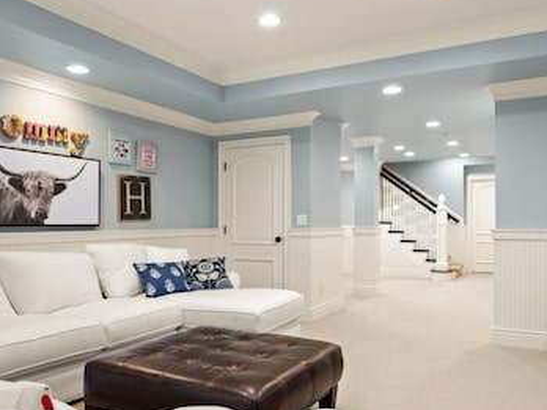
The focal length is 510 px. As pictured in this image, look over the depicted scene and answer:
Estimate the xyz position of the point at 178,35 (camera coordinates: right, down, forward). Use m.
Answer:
(-0.76, -1.34, 4.03)

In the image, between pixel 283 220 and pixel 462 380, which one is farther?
pixel 283 220

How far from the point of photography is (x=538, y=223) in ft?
14.9

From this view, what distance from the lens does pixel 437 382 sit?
3.45 metres

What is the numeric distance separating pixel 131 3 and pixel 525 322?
408 cm

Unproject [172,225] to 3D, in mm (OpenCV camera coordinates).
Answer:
(-1094, 220, 5448)

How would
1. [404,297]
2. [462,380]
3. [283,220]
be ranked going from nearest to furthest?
[462,380] < [283,220] < [404,297]

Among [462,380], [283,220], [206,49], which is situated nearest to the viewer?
[462,380]

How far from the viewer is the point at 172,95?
465 centimetres

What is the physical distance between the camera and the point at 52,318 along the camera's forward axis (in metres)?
2.97

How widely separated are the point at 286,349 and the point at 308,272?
9.61ft

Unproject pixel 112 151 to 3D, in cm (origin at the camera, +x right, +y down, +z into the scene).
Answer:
(-149, -49, 466)

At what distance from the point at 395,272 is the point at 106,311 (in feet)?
24.3

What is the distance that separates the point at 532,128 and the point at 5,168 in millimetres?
4323

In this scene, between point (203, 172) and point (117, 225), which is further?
point (203, 172)

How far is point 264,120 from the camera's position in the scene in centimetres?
572

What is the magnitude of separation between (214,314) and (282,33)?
7.27 feet

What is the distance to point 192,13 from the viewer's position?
142 inches

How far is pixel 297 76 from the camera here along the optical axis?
184 inches

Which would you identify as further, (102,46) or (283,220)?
(283,220)

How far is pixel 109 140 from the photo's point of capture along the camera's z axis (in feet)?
15.2

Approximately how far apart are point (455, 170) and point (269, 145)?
6.30m

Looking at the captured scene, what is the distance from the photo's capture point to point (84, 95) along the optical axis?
4.35 metres
